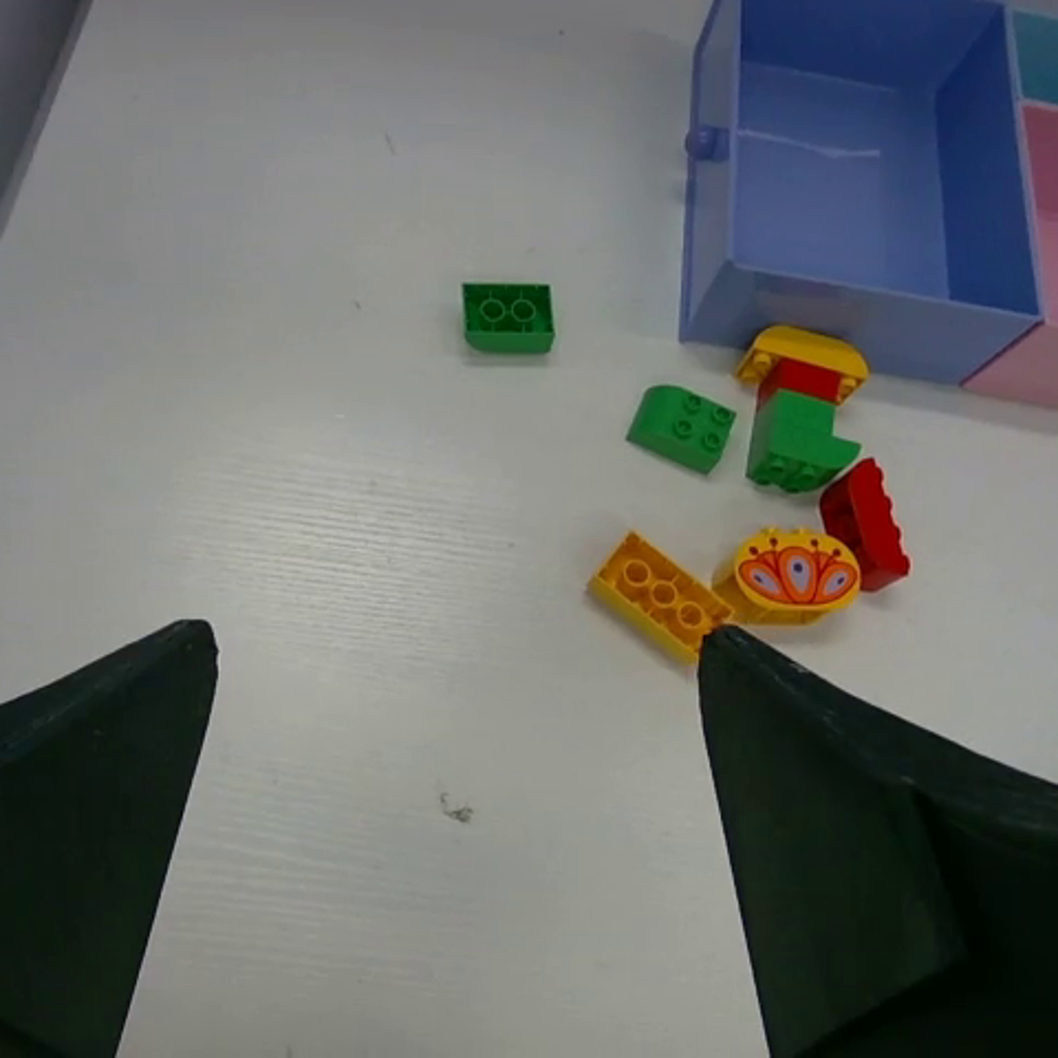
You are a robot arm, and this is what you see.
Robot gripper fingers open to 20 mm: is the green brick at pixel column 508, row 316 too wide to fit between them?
Yes
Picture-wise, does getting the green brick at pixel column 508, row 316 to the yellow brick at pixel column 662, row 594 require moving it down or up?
Down
